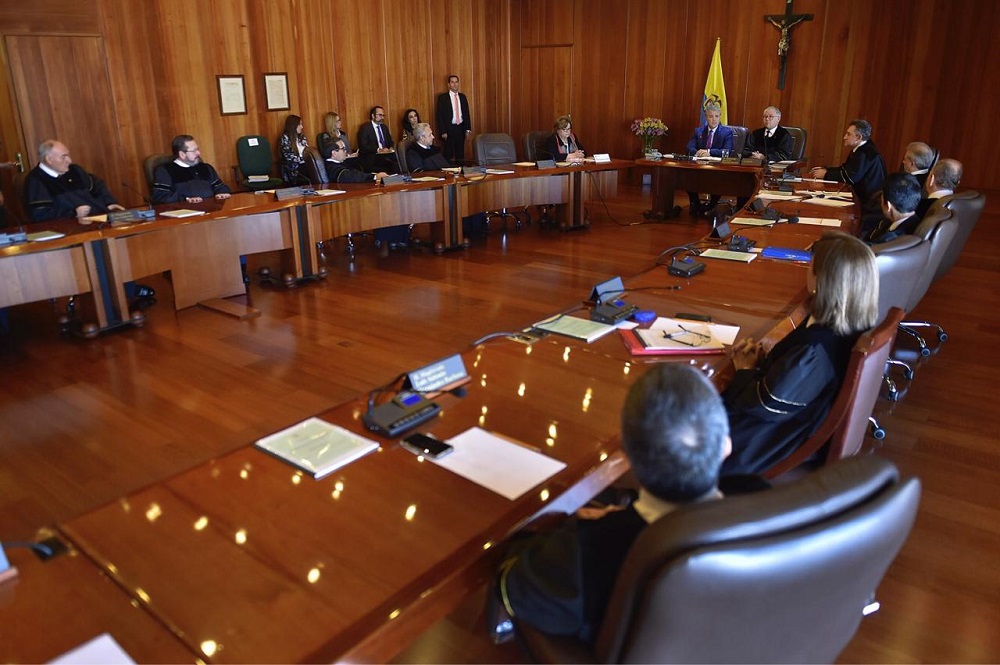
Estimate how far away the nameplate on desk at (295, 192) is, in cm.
530.1
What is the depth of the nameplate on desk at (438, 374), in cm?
203.9
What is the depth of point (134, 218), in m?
4.590
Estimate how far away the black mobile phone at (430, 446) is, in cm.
171.6
